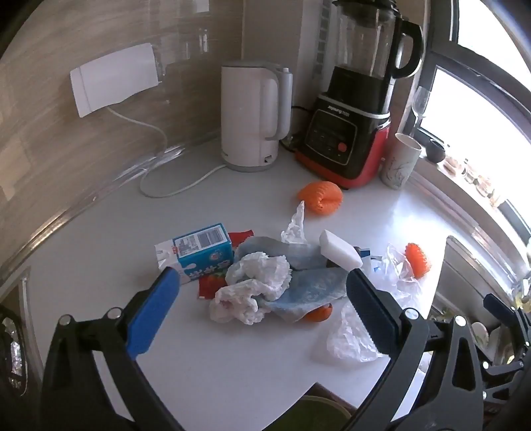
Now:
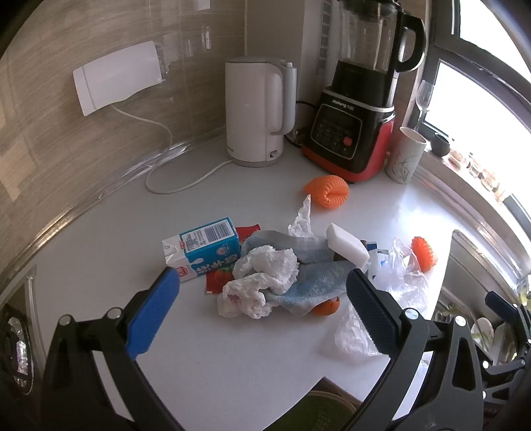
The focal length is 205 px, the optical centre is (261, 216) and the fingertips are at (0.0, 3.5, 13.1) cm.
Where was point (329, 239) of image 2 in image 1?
[322, 246]
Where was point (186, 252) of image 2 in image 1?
[179, 257]
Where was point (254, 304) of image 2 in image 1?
[247, 310]
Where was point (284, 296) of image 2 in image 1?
[276, 303]
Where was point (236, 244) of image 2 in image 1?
[228, 249]
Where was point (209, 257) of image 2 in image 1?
[202, 263]
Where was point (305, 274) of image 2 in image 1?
[297, 280]
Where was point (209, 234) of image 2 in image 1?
[202, 239]
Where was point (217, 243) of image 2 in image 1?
[210, 248]
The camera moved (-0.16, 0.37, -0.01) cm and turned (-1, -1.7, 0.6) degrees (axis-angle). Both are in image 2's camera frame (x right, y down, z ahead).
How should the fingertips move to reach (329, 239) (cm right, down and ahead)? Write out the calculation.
In image 1: (322, 246)
Lens distortion: small
With the camera's turn undone = (322, 246) rotated by (1, 1.7, -0.6) degrees = (329, 242)
Shift in y = 242 − 239 = 3 px, too small to triangulate
Depth ≈ 25.1 cm
Right of the camera ≈ 8.7 cm
Down from the camera ≈ 2.9 cm
From the fingertips = (right, down, depth) − fingertips = (8.7, 2.9, 25.1) − (0.0, 3.5, 13.1) = (8.7, -0.6, 12.0) cm
Is that point where the fingertips would close? no
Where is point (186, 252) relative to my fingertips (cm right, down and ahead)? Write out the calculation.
In image 1: (179, 257)
Lens distortion: small
With the camera's turn undone = (179, 257) rotated by (1, 1.7, -0.6) degrees = (187, 254)
Shift in y = 254 − 252 = 2 px, too small to triangulate
Depth ≈ 25.1 cm
Right of the camera ≈ -9.8 cm
Down from the camera ≈ 4.7 cm
From the fingertips = (right, down, depth) − fingertips = (-9.8, 4.7, 25.1) − (0.0, 3.5, 13.1) = (-9.8, 1.2, 12.0) cm
Is that point where the fingertips would close? no
